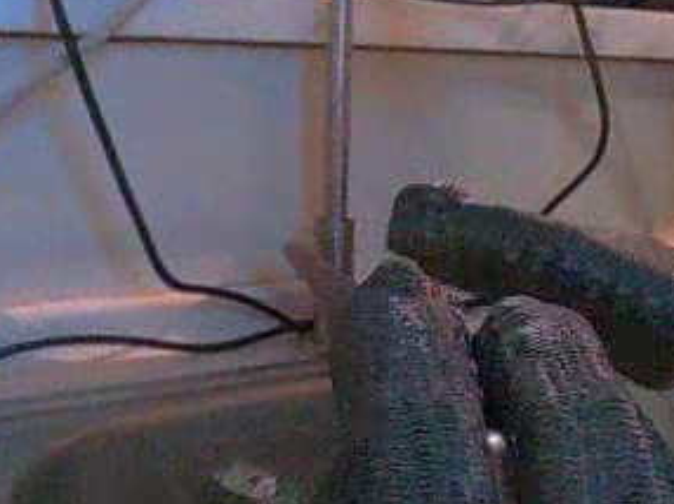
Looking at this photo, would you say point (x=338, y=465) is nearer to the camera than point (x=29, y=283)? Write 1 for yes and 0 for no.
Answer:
1
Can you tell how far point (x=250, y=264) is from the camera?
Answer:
I'd estimate 0.65 m.
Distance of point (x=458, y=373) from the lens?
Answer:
0.08 m from the camera.
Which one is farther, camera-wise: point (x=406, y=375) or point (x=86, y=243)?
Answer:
That's point (x=86, y=243).
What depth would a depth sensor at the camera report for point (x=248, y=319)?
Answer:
The camera is 0.64 m from point (x=248, y=319).
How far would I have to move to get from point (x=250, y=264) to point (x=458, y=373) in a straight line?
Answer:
roughly 0.57 m
